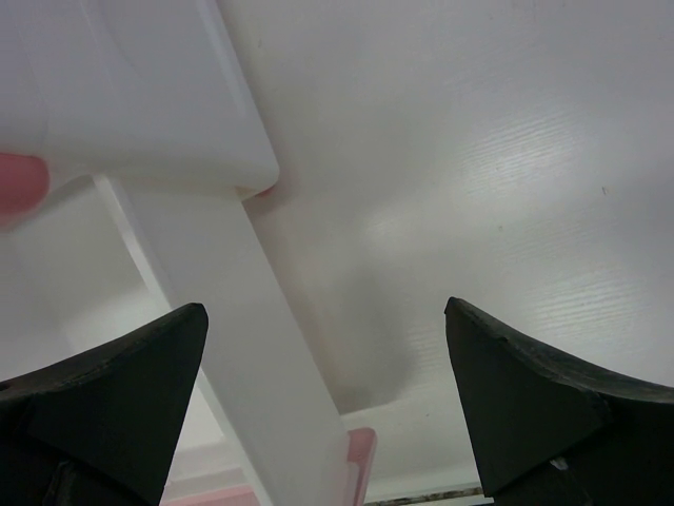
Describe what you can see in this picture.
Your two dark gripper fingers are over a pale surface with faint grain lines, and a white plastic-looking item with pink parts is on the left.
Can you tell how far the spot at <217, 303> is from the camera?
That's 260 mm.
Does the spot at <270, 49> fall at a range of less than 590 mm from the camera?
Yes
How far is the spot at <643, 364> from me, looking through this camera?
365 mm, roughly.
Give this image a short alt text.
White and pink object beside robot gripper
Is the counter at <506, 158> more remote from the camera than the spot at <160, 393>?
Yes
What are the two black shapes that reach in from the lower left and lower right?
your gripper fingers
